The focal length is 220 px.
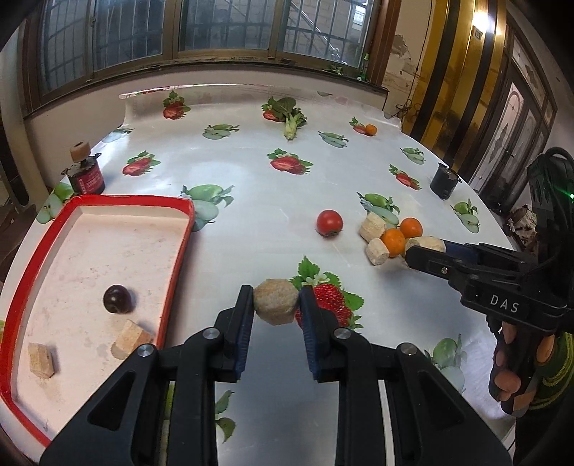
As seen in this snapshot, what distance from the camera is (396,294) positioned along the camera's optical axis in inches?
8.52

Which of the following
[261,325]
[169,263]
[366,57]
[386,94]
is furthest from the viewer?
[386,94]

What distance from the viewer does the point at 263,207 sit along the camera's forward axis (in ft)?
0.928

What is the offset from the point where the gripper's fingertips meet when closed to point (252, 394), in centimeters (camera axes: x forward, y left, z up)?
(0.8, 1.8, -8.9)

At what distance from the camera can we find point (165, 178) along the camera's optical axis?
30.5 centimetres

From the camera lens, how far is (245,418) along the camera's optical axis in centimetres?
12.4

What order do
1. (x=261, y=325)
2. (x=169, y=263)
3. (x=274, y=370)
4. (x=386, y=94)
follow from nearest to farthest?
(x=274, y=370) < (x=261, y=325) < (x=169, y=263) < (x=386, y=94)

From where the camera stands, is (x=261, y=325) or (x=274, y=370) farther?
(x=261, y=325)

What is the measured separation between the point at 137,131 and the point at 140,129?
0.011 m

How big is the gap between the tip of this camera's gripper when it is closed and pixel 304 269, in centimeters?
10.1

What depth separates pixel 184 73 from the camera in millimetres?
954

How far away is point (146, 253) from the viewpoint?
0.208 metres

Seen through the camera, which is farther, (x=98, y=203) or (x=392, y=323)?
(x=98, y=203)

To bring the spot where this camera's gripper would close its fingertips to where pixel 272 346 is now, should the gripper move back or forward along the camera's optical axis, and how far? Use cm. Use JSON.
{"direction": "forward", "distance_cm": 3.9}

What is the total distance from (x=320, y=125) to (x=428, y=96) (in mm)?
1190

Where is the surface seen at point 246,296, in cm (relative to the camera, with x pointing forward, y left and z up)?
(10.5, 1.5, -3.0)

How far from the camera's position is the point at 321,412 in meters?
0.132

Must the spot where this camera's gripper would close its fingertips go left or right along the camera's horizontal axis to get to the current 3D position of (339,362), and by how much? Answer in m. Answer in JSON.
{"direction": "right", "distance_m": 0.023}

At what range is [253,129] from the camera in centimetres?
45.9

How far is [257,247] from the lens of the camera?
23.8 cm

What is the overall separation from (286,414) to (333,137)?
0.536m

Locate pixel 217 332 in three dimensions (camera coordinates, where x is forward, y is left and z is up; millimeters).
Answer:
(77, 22, -37)

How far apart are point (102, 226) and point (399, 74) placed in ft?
5.543

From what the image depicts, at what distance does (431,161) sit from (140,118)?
811 mm

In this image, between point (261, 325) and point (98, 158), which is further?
point (98, 158)

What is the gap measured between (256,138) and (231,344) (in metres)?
0.431

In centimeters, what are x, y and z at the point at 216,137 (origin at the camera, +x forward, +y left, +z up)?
(41.6, 12.3, 20.3)
